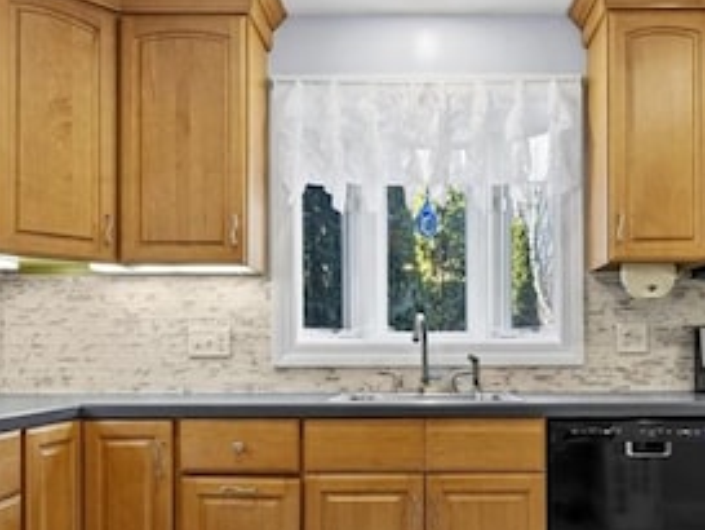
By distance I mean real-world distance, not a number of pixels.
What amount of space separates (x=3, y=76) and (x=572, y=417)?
2.07 metres

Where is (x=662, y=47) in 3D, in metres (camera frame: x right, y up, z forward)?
(1.08, 0.75, 2.94)

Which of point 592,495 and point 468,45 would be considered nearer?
point 592,495

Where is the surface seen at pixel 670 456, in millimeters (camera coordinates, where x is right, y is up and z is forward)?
(997, -598, 2529)

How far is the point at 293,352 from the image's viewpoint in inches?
130

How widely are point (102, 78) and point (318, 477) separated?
5.07ft

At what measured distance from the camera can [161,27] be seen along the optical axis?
311cm

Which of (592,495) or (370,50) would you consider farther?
(370,50)

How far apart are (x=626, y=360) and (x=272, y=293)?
54.9 inches

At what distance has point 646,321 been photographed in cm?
317

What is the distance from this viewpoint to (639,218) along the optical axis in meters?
2.90

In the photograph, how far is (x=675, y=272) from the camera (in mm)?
3074

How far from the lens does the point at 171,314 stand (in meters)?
3.32

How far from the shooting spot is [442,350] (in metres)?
3.27

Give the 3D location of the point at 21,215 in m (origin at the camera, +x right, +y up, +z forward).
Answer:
(-1.04, 0.14, 2.82)

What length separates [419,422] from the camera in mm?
2608

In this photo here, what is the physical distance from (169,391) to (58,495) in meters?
0.79

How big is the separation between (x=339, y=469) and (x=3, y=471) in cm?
95

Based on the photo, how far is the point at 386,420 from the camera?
8.60 feet

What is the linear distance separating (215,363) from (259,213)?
0.60 m
